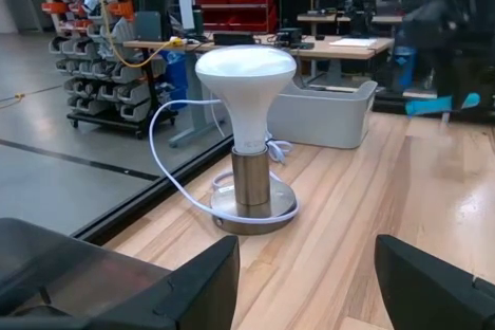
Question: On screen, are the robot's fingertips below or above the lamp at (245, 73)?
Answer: Below

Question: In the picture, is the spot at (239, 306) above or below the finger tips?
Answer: Below

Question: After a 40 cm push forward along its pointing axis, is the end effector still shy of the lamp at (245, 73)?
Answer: No

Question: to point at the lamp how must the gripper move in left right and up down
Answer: Left: 4.0 cm; up: 5.2 cm

